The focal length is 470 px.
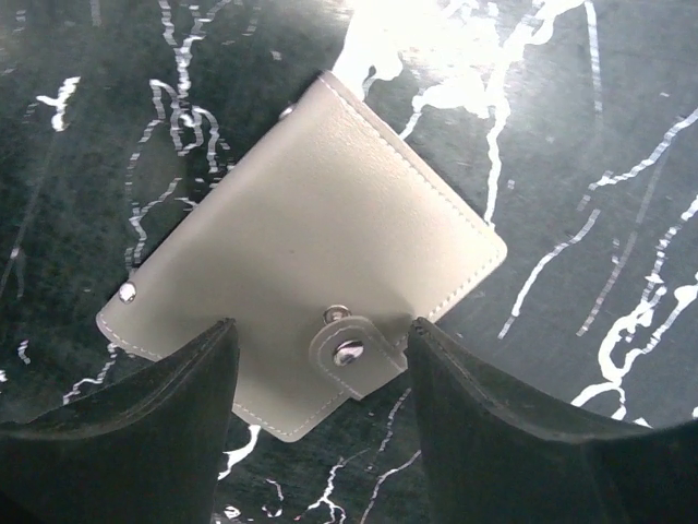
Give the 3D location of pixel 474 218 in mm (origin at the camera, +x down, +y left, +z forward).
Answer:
(-13, -39, 150)

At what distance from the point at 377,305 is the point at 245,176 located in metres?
0.059

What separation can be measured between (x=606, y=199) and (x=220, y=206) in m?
0.123

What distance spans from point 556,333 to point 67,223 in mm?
171

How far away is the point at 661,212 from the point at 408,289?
88mm

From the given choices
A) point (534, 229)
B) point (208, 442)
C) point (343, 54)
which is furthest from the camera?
point (534, 229)

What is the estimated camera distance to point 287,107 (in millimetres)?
136

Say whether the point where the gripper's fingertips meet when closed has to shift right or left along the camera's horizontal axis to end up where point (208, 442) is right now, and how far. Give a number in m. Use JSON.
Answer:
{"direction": "left", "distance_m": 0.024}

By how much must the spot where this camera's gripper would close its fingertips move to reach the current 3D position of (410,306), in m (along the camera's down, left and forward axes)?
(-0.006, -0.029, 0.009)

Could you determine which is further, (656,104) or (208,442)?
(656,104)

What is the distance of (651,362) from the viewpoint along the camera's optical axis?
0.608 feet

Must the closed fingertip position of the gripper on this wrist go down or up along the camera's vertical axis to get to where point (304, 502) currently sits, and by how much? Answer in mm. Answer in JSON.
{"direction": "down", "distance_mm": 82}

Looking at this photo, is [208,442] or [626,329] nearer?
[208,442]

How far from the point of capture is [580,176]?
0.152 metres

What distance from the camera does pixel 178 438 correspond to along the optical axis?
0.283 ft

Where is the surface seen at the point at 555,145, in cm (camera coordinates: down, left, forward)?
(-3.6, -6.3, 14.8)

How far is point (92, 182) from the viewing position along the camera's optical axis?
13.9 centimetres

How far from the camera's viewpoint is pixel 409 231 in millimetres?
147

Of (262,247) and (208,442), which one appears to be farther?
(262,247)

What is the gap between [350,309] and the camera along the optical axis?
156mm

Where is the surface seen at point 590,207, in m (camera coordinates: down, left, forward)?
(-0.018, -0.078, 0.157)

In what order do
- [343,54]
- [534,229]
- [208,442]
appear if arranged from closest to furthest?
[208,442], [343,54], [534,229]

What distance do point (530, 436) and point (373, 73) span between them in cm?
10.6

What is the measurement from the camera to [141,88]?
0.427 feet

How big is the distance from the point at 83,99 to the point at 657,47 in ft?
0.539

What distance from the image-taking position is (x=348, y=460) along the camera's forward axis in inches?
7.55

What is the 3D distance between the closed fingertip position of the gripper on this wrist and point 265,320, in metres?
0.021
